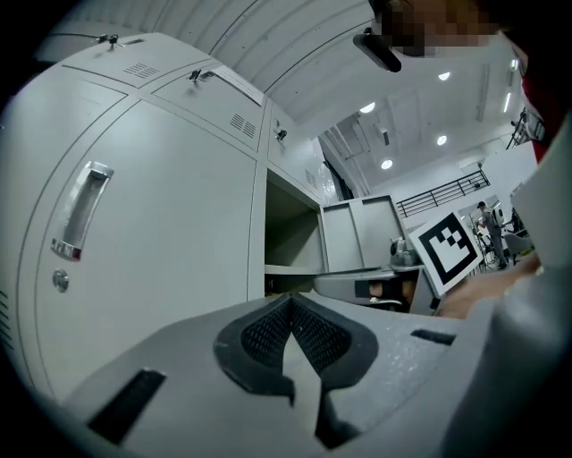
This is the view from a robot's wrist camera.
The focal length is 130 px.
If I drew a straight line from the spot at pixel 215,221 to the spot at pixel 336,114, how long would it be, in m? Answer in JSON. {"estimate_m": 1.676}
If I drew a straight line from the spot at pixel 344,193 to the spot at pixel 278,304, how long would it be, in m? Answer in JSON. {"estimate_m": 5.405}
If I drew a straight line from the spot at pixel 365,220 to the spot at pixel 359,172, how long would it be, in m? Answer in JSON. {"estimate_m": 5.836}
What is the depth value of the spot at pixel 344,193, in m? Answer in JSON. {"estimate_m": 4.847}
